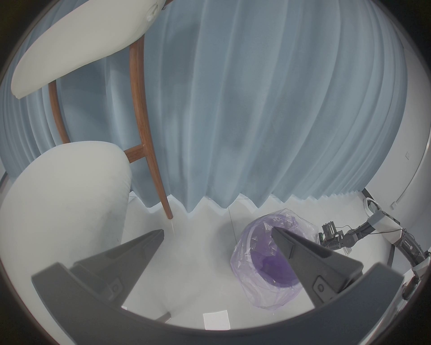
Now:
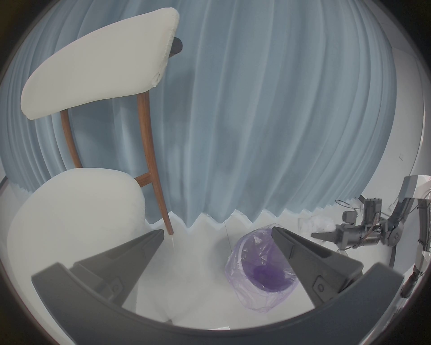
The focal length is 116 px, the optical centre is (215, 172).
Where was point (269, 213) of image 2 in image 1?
[276, 198]
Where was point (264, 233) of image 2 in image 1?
[274, 219]
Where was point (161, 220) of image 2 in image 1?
[159, 203]
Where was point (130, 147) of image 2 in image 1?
[121, 117]
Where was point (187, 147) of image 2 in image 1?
[188, 114]
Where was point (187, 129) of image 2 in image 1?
[189, 92]
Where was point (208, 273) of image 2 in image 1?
[210, 261]
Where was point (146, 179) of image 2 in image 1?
[138, 152]
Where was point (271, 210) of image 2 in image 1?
[278, 195]
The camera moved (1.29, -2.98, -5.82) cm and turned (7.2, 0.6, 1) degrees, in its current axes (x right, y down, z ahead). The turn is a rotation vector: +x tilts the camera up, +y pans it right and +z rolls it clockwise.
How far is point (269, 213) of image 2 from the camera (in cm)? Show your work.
Same point in image 1: (276, 198)
Lens distortion: too large to triangulate
Depth: about 75.9 cm
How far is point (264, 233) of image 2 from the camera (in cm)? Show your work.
Same point in image 1: (274, 219)
Lens distortion: too large to triangulate
Depth: about 37.1 cm
